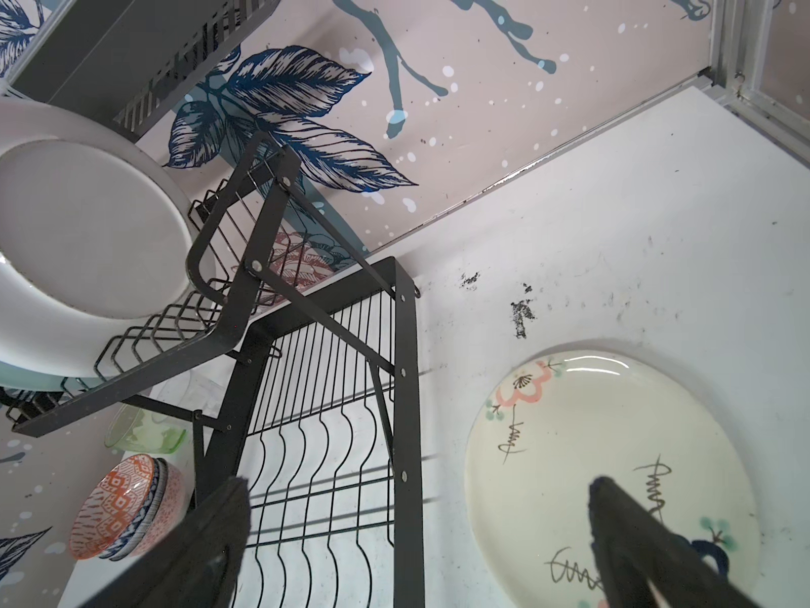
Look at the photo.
Along the approach direction, how far is the dish rack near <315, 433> past the fingertips? Report lengths in millimeters.
Answer: 256 millimetres
How far apart are the jaw tips and the white plate near <584, 416>? Report lengths in millimeters.
Answer: 253 millimetres
State the lateral offset of the dish rack with respect to the gripper tips. Report lengths in millimeters.
Answer: left: 130 millimetres
